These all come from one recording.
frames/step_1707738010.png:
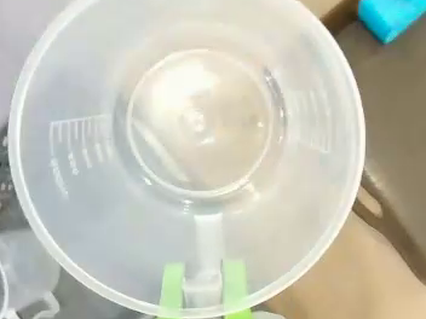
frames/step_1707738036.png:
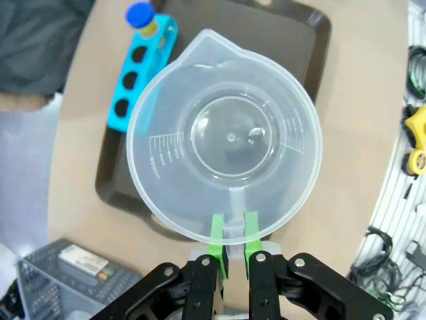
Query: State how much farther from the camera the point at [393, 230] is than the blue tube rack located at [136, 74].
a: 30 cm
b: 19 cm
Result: b
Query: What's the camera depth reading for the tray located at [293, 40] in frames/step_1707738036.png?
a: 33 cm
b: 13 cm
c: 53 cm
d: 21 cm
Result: a
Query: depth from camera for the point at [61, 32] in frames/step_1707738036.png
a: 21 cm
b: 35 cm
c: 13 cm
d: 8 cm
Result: b
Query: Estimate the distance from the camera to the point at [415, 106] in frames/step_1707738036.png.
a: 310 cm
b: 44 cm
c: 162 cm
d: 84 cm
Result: b
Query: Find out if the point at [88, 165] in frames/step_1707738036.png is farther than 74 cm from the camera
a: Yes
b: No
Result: b
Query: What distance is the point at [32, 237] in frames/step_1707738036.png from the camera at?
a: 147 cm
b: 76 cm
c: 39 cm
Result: a
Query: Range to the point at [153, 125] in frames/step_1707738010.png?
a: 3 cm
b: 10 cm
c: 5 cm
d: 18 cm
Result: d
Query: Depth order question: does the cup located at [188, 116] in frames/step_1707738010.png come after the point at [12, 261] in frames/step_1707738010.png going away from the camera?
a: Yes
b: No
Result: b
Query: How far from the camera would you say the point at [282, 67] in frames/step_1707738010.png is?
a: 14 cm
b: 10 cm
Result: a
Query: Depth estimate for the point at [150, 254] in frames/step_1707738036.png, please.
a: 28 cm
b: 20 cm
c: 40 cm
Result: c
